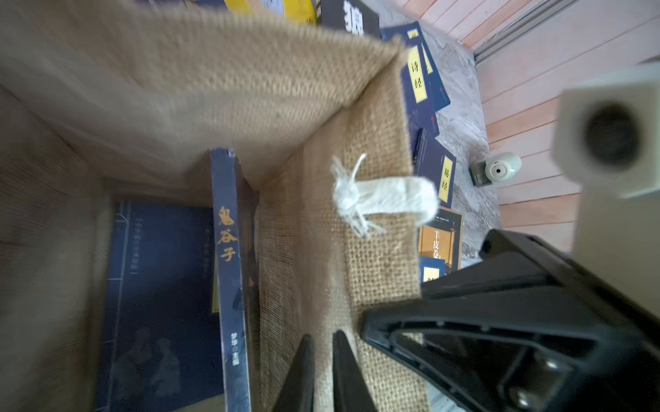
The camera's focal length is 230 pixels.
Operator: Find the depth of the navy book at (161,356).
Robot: The z-distance from the camera to the navy book at (161,356) is 225 mm.
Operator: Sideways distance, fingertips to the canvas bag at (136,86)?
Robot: The TCP must translate sideways to align with the canvas bag, by 63 mm to the left.
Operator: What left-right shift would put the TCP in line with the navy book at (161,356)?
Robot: The lateral shift required before the jaws line up with the navy book at (161,356) is 158 mm to the left.
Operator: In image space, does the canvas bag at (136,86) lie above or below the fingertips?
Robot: The canvas bag at (136,86) appears above the fingertips in the photo.
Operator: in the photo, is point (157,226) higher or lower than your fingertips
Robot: Point (157,226) is higher in the photo.
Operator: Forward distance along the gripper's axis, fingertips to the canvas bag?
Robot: To be level with the canvas bag, the gripper must still advance 24 mm.
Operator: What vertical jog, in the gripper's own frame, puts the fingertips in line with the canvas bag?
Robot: The TCP, moving up or down in the tool frame to center on the canvas bag, needs to go 88 mm up.
